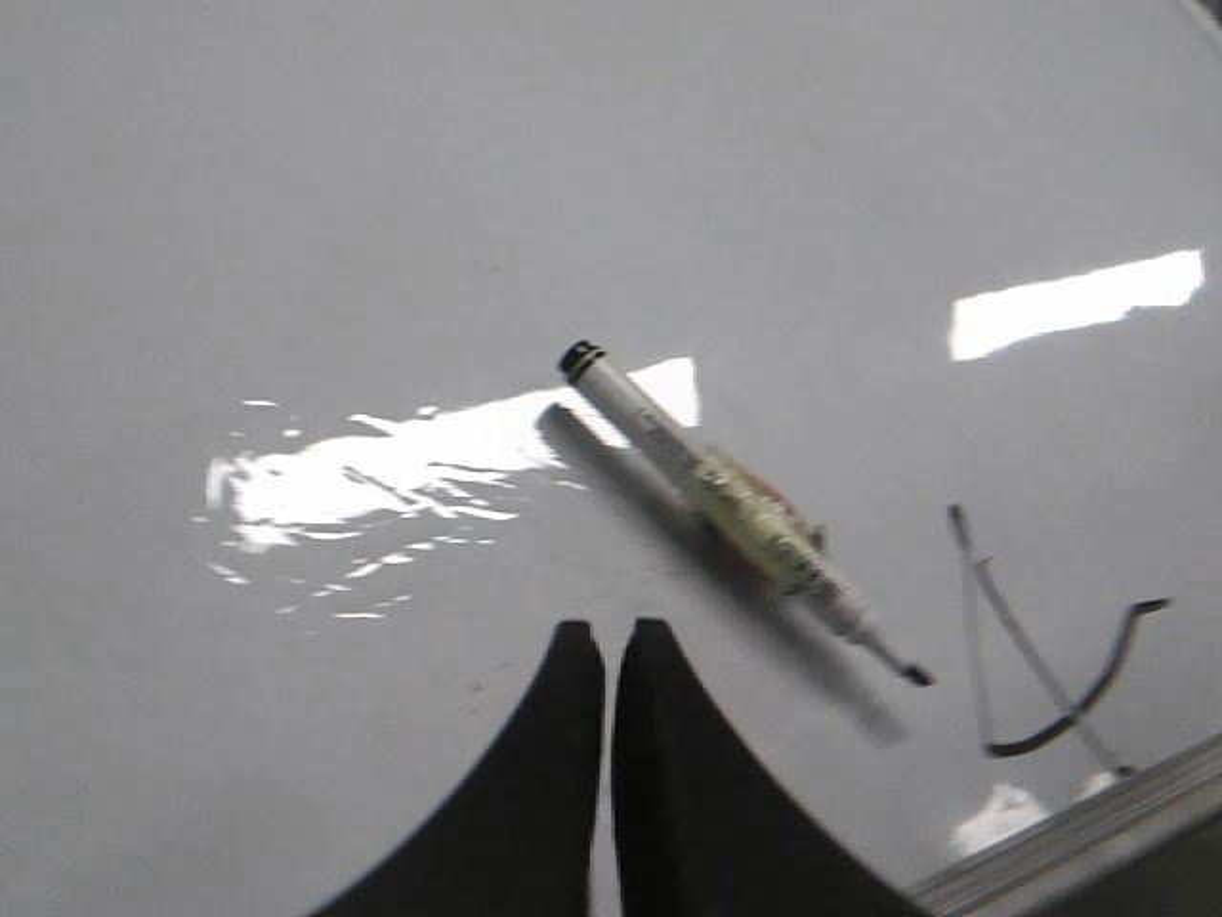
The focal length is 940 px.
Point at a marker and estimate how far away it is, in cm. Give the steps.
Position in the image: (745, 507)
Endpoints: (572, 348), (931, 682)
Span in pixels = sqrt((931 - 572)^2 + (682 - 348)^2) = 490 px
True span: about 14.5 cm
Depth = focal length * true span / span in pixels = 940 * 14.5 / 490 = 27.8 cm
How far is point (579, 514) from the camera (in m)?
0.279
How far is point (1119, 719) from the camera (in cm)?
29.7
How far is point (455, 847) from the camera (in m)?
0.068
